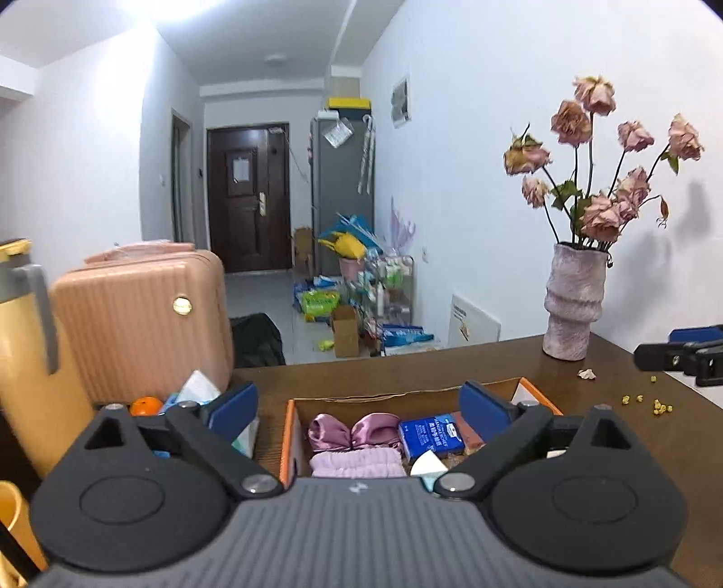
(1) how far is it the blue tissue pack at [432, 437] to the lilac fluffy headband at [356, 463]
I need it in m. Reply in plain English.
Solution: Measured point to point, the blue tissue pack at [432, 437] and the lilac fluffy headband at [356, 463] are 0.11 m apart.
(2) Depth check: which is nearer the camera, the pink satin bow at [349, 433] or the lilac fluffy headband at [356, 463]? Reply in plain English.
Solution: Of the pink satin bow at [349, 433] and the lilac fluffy headband at [356, 463], the camera is closer to the lilac fluffy headband.
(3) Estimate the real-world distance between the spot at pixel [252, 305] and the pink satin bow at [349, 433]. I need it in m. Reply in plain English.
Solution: The distance separating the spot at pixel [252, 305] and the pink satin bow at [349, 433] is roughly 3.14 m.
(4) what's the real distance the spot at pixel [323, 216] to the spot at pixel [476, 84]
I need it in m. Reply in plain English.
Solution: As the crow flies, the spot at pixel [323, 216] to the spot at pixel [476, 84] is 1.98 m.
